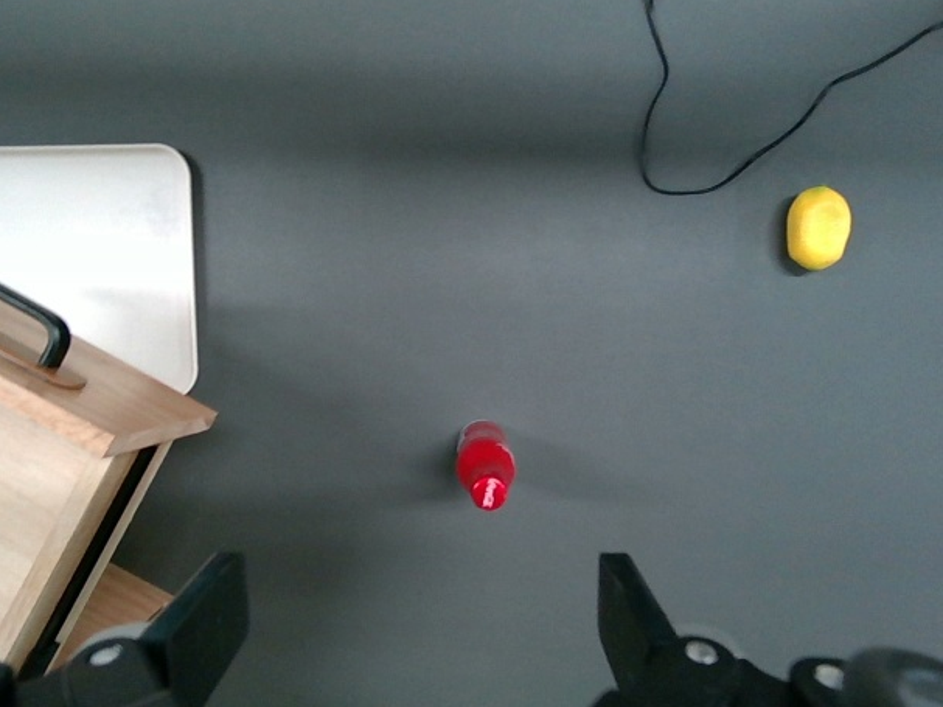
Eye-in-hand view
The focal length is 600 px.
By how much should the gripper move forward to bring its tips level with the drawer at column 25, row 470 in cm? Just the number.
27.2
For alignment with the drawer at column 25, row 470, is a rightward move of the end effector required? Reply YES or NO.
NO
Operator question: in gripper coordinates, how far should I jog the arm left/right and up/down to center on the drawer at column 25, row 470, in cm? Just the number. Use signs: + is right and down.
-30.6, 6.4
